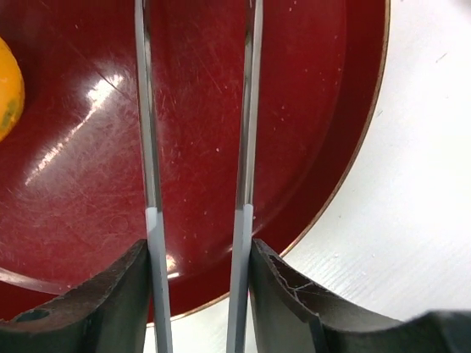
What's the lateral misalignment of the dark red tray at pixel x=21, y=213 relative to the jaws?
(A) left 10 cm (B) right 10 cm
(A) left 10 cm
What's the approach distance from the fingertips to the dark red tray?
(A) 6 cm (B) 4 cm (C) 9 cm
(B) 4 cm
